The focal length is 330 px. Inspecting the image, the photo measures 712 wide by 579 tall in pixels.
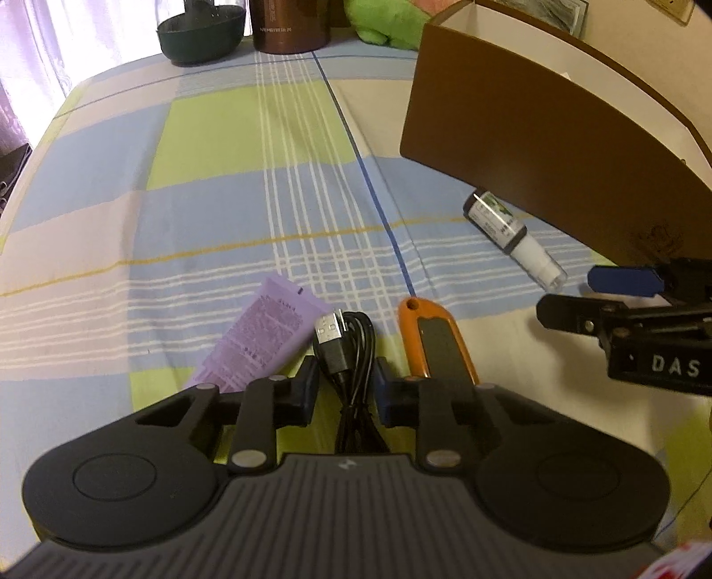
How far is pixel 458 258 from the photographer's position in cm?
21.3

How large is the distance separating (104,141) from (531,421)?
0.398 metres

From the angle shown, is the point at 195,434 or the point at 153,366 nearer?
the point at 195,434

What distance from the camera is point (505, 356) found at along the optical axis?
181 mm

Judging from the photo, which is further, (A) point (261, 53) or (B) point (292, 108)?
(A) point (261, 53)

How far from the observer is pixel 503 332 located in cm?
18.9

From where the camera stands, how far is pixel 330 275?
201 millimetres

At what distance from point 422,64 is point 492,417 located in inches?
8.32

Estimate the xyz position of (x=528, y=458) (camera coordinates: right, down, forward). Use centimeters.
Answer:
(3.8, 3.7, 5.5)

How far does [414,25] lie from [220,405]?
0.465 meters

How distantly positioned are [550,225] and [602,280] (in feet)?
0.287

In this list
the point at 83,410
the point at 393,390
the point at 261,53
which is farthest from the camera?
the point at 261,53

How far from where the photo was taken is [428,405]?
83 mm

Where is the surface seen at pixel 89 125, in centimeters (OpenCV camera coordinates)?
(-30.4, -18.7, 27.2)

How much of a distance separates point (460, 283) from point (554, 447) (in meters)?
0.155

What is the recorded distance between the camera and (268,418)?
3.04 inches

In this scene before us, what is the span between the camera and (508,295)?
0.202 meters

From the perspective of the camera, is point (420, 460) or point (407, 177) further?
point (407, 177)

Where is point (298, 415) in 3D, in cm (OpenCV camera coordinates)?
(-1.5, 4.2, 9.8)

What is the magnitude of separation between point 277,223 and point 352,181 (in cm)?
6.7

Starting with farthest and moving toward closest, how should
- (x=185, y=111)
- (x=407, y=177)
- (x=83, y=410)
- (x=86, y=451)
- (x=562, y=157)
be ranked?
(x=185, y=111), (x=407, y=177), (x=562, y=157), (x=83, y=410), (x=86, y=451)

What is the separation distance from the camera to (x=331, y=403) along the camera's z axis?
0.159m

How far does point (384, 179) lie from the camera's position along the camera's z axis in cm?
24.5
